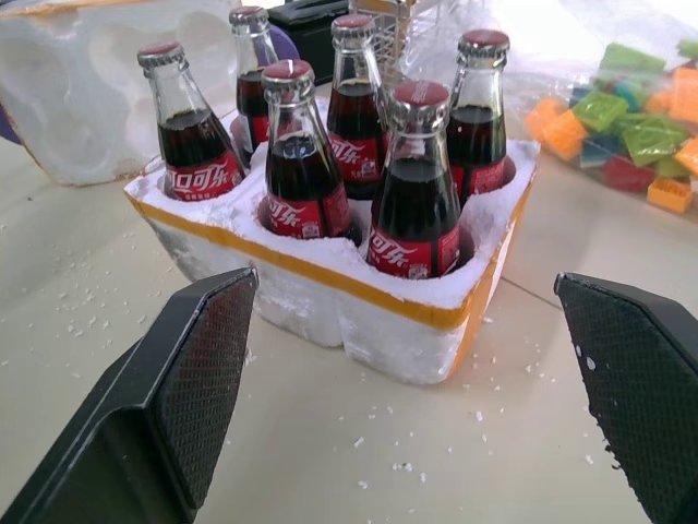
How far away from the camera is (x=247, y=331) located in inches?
3.72

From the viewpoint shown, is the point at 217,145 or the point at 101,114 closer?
the point at 217,145

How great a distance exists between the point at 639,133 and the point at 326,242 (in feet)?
1.05

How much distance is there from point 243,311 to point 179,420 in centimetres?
3.4

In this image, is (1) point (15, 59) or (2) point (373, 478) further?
(1) point (15, 59)

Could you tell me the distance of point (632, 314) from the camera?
74mm

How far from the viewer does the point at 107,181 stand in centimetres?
50.8

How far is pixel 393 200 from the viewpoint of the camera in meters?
0.21

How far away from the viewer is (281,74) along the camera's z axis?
0.702 ft

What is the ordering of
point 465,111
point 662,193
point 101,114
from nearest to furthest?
point 465,111 → point 662,193 → point 101,114

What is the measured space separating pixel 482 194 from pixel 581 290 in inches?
6.77

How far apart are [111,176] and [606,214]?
53.4 centimetres

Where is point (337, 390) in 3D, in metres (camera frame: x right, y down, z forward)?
(-0.005, 0.087, 0.289)

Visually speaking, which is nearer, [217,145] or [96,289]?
[217,145]

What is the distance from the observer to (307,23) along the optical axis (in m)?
0.57

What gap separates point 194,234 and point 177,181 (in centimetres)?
3.9

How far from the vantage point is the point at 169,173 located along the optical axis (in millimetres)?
282

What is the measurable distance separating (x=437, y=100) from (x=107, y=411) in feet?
0.56

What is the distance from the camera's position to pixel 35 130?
46.8cm

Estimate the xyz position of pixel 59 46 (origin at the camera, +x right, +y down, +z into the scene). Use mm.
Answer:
(-284, -213, 421)

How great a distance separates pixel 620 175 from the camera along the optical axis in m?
0.40

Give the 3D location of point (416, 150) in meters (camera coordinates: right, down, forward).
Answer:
(0.033, -0.051, 0.197)

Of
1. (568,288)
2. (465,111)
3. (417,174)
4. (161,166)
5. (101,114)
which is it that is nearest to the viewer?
(568,288)
